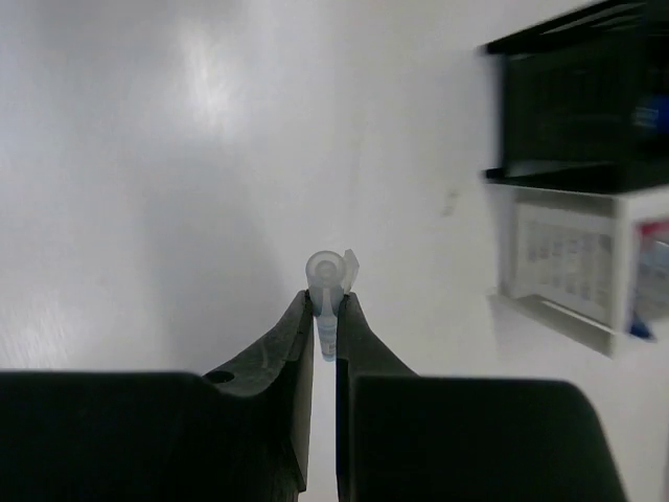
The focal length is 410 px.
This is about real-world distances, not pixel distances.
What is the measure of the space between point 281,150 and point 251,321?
134 millimetres

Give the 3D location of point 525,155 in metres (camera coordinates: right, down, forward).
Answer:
(0.143, -0.073, 0.321)

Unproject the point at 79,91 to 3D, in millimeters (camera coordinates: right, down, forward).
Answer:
(-163, -97, 251)

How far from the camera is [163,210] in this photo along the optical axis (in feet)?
0.93

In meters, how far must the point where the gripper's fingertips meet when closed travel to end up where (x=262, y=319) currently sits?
0.19

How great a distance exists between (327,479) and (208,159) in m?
0.25

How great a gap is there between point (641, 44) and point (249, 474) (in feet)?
0.92

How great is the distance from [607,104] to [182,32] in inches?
10.54

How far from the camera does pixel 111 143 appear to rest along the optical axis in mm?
263

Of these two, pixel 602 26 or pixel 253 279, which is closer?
pixel 602 26

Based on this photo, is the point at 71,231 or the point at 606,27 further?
the point at 71,231

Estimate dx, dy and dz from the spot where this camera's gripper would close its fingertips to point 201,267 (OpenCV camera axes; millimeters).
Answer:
(-98, -5, 150)

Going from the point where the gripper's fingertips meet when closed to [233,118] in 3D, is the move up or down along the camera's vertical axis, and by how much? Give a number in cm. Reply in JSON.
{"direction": "up", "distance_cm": 10.8}

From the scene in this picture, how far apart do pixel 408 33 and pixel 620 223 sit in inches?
7.81

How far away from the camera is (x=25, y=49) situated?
9.38 inches

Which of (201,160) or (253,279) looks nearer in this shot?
(201,160)

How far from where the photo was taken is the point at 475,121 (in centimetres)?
34.2

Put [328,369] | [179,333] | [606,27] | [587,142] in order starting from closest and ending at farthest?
1. [328,369]
2. [606,27]
3. [587,142]
4. [179,333]

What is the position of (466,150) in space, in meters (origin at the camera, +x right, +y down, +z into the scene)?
(0.104, -0.083, 0.346)

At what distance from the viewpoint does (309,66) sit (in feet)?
0.95

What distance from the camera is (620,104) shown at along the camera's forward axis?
0.23 m

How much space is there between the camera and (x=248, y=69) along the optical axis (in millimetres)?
278

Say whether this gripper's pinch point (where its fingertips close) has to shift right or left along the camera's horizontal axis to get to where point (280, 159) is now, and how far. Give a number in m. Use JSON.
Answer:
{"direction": "left", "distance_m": 0.040}

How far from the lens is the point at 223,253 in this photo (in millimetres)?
302

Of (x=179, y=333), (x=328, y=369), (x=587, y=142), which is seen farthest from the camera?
(x=179, y=333)

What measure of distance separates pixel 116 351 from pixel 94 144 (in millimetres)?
145

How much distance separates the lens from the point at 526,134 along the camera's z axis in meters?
0.32
